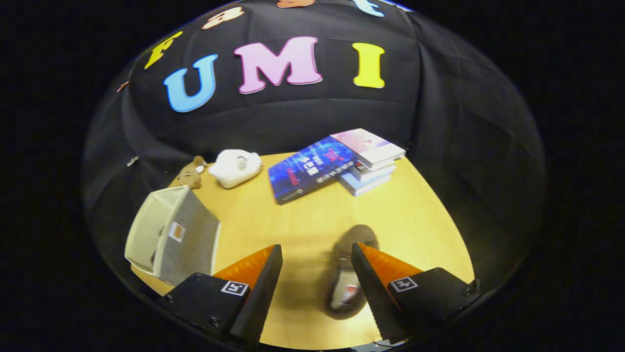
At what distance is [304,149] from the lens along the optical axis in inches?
21.90

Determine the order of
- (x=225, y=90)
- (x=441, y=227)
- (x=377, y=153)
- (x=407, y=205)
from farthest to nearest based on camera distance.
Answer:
1. (x=225, y=90)
2. (x=377, y=153)
3. (x=407, y=205)
4. (x=441, y=227)

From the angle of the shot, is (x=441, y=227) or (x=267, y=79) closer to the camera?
(x=441, y=227)

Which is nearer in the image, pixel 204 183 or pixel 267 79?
pixel 267 79

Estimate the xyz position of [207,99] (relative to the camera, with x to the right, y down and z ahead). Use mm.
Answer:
(-521, -453, 529)

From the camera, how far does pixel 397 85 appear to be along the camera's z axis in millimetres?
592

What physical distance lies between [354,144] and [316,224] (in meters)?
0.325

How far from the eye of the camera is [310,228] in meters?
0.386

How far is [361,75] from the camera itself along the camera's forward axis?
21.99 inches

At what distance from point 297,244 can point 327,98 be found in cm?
67.6

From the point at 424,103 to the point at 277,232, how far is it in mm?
956

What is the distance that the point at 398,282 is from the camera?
0.212 ft

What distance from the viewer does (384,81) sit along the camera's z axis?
0.579 meters

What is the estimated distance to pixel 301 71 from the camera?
526 mm

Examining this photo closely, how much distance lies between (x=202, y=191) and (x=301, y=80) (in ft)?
2.243

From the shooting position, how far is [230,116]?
2.041 feet

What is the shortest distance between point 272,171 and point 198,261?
39.2cm

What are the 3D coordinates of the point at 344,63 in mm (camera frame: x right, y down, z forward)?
(124, -605, 510)

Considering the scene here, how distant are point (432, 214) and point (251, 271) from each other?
18.01 inches

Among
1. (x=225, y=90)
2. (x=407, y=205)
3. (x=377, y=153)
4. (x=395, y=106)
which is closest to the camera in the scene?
(x=407, y=205)

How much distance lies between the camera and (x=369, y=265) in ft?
0.324

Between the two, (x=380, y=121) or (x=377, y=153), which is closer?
(x=377, y=153)

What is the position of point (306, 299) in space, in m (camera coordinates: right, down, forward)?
(-0.021, 0.272, 0.241)
